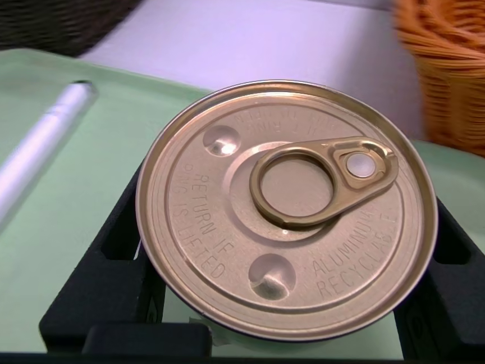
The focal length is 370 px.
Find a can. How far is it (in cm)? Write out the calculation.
Position in the image: (287, 208)
Edge pixels: (136, 210), (436, 210)
Size in the image = 436 - 136 = 300 px
True size ≈ 6.7 cm
Distance from the camera = focal length · true size / size in the image = 370 · 6.7 / 300 = 8.3 cm
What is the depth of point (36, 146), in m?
0.219
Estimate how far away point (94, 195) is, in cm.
20.9
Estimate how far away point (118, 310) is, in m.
0.069
